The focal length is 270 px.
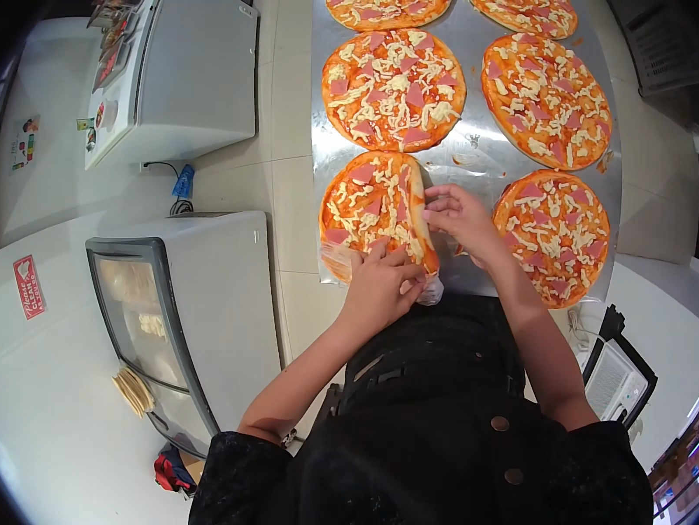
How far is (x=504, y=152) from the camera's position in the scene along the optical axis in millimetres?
357

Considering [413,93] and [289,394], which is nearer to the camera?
[289,394]

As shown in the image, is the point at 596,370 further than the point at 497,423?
Yes

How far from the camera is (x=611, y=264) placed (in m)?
0.33

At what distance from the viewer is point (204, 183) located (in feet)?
4.94

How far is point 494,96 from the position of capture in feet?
1.05

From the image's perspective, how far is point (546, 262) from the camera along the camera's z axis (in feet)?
1.21

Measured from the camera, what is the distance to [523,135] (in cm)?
32.4

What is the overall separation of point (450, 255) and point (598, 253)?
292 millimetres

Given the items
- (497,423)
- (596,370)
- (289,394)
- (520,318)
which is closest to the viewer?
(497,423)

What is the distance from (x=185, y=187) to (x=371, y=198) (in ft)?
5.30

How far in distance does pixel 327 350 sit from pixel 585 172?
1.635ft

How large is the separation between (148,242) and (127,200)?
97.0 centimetres

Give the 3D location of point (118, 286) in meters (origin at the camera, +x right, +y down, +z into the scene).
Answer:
(-1.029, 0.085, 0.856)

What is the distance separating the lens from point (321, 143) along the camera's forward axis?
45.1 cm

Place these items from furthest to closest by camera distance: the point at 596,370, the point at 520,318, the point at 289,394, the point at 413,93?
the point at 596,370, the point at 413,93, the point at 289,394, the point at 520,318

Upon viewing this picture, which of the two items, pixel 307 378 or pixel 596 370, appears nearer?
pixel 307 378

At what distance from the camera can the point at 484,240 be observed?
0.28 metres

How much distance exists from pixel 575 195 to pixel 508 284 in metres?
0.25

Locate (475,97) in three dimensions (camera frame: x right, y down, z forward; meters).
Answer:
(0.205, -0.279, 0.347)

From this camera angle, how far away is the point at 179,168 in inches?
58.32

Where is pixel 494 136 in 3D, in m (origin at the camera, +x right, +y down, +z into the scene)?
(0.231, -0.210, 0.354)

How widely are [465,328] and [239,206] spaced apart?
1.45 metres
